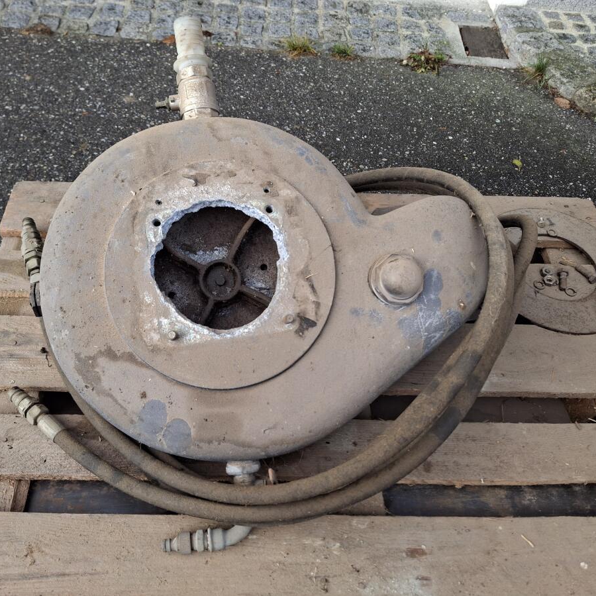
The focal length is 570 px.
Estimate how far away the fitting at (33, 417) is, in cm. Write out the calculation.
Endpoints: (9, 389), (57, 434)
Real size ≈ 10.0 cm
Size in the image = √((57 − 9)² + (434 − 389)²) = 66 px
Distance from the camera = focal length × real size ÷ size in the image = 570 × 10.0 ÷ 66 = 86.4 cm
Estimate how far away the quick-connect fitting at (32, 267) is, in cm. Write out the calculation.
Endpoints: (32, 218), (32, 310)
Real size ≈ 16.2 cm
Size in the image = 310 − 218 = 92 px
Distance from the camera = focal length × real size ÷ size in the image = 570 × 16.2 ÷ 92 = 100.4 cm
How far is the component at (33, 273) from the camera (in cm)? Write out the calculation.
Endpoints: (33, 218), (33, 312)
Real size ≈ 16.4 cm
Size in the image = 312 − 218 = 94 px
Distance from the camera = focal length × real size ÷ size in the image = 570 × 16.4 ÷ 94 = 99.4 cm
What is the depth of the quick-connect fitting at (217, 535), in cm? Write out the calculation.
Endpoints: (257, 461), (181, 554)
Real size ≈ 16.2 cm
Size in the image = √((257 − 181)² + (554 − 461)²) = 120 px
Distance from the camera = focal length × real size ÷ size in the image = 570 × 16.2 ÷ 120 = 77.0 cm
